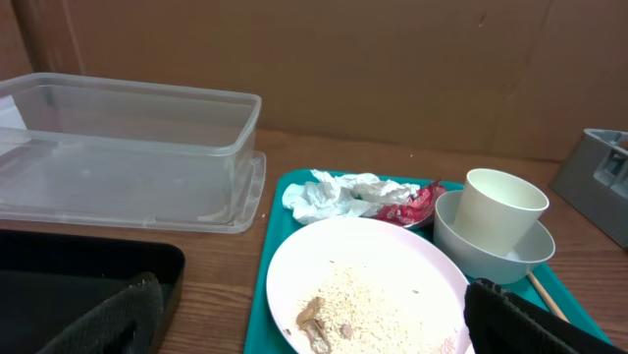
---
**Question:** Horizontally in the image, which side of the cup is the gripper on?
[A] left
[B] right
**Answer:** A

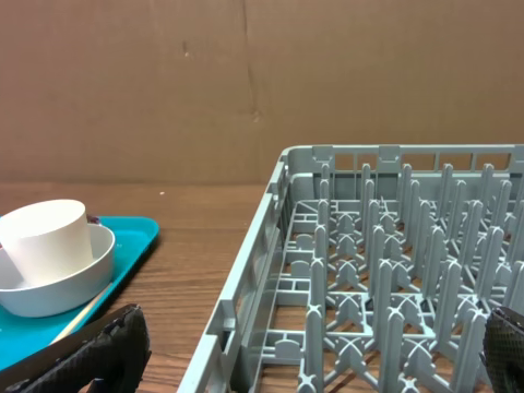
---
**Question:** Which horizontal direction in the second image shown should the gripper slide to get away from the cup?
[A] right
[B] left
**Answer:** A

